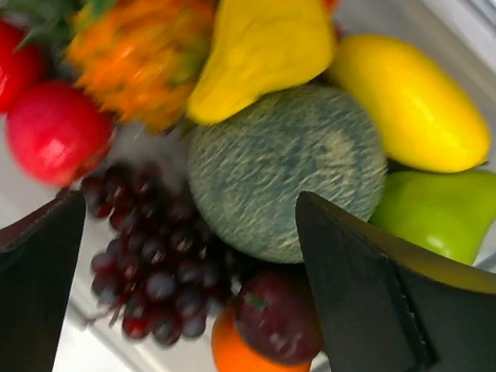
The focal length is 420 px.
**Question:** If this photo were mirrored horizontally, which would appear on the right, the green netted melon or the spiky orange fruit at <142, 49>?
**Answer:** The spiky orange fruit.

**Question:** From this camera angle, which side of the spiky orange fruit at <142, 49> should you search to find the green netted melon: left or right?
**Answer:** Right.

**Question:** Zoomed in at the top of this image and scrolling down, which of the green netted melon or the yellow pear comes into view first?
**Answer:** The yellow pear.

